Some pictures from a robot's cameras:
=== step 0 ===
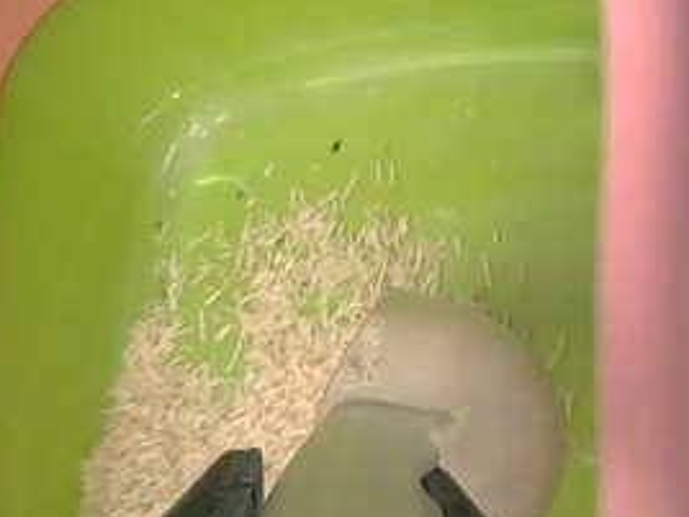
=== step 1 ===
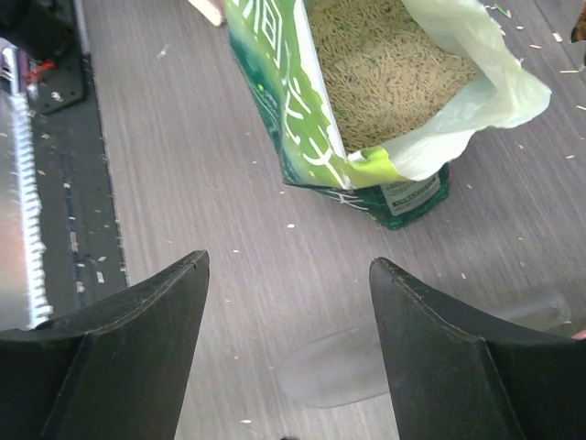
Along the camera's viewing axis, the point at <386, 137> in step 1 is 10.8 inches out.
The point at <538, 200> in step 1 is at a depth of 12.1 inches.
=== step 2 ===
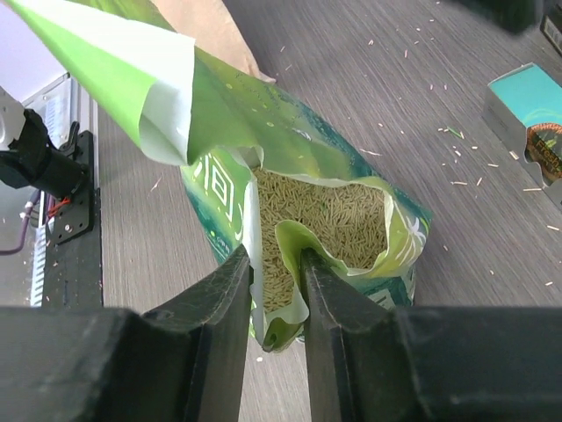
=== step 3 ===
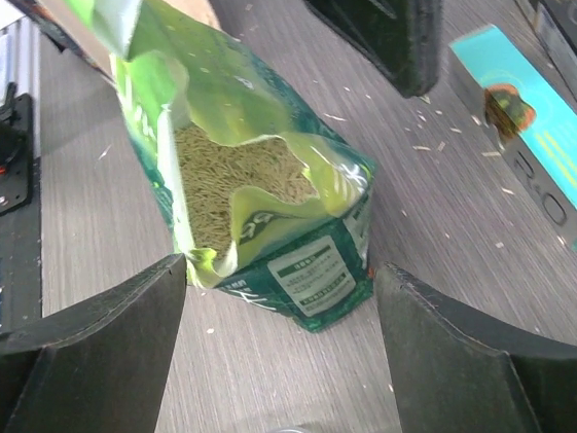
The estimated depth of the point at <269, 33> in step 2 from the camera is 20.3 inches.
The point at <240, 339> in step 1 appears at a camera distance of 13.5 inches.
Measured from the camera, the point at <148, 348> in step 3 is 4.3 inches away.
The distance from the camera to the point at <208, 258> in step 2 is 15.6 inches.
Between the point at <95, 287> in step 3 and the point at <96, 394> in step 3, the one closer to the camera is the point at <96, 394> in step 3.
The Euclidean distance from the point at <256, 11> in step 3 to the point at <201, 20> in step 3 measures 3.5 inches.
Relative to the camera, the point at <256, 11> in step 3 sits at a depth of 20.2 inches.
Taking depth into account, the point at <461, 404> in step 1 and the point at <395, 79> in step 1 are 9.6 inches apart.
